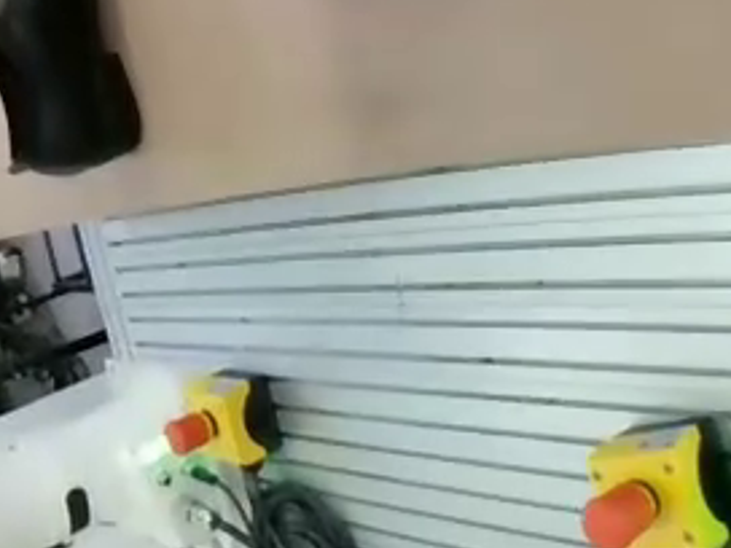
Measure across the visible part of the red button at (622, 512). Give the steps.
Real size: about 4.9 cm
Opposite edges: (591, 543), (647, 488)
Apparent size = sqrt((647 - 591)^2 + (543 - 488)^2) = 78 px
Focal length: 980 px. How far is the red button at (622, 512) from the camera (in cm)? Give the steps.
Depth = focal length * real size / apparent size = 980 * 4.9 / 78 = 61.6 cm
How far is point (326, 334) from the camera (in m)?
0.87
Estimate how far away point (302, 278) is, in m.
0.86
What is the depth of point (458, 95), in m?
0.50
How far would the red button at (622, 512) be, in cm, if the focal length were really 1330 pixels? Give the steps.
Depth = focal length * real size / apparent size = 1330 * 4.9 / 78 = 83.6 cm
